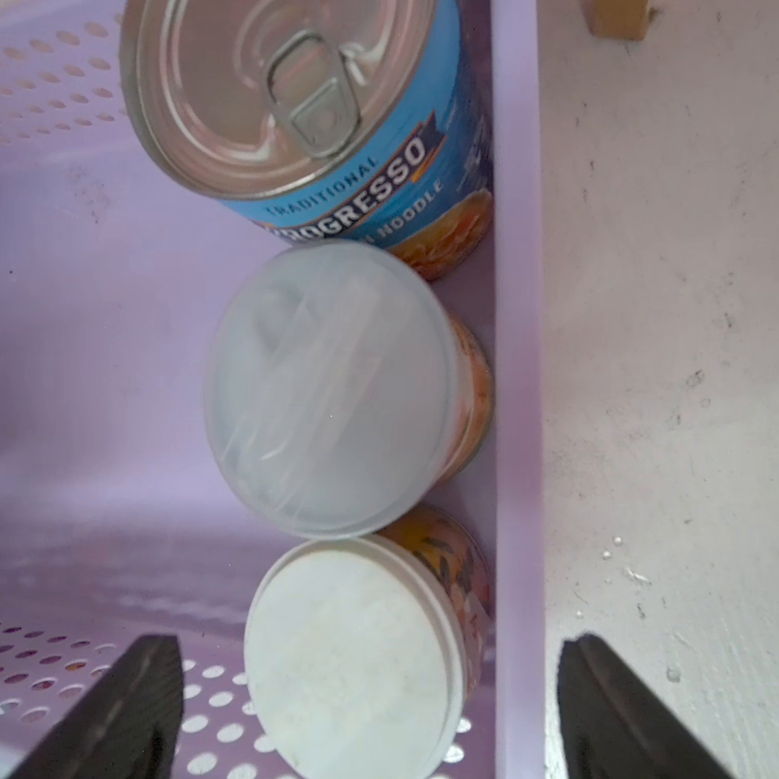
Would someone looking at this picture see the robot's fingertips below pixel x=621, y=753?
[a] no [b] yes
a
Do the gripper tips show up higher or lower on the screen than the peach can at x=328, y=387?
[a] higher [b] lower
b
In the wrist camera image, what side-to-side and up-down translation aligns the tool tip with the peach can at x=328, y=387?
15 millimetres left, then 19 millimetres up.
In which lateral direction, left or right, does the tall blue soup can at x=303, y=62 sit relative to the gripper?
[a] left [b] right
a
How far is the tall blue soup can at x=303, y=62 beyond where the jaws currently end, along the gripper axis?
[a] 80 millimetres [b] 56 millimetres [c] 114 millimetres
a
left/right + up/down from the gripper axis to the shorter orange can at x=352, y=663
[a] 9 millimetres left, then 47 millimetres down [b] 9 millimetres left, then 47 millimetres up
a
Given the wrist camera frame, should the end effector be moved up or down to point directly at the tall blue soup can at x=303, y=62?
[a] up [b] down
a
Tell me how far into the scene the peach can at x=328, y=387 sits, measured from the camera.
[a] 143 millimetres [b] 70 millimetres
a
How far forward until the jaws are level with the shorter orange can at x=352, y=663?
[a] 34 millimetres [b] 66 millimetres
a
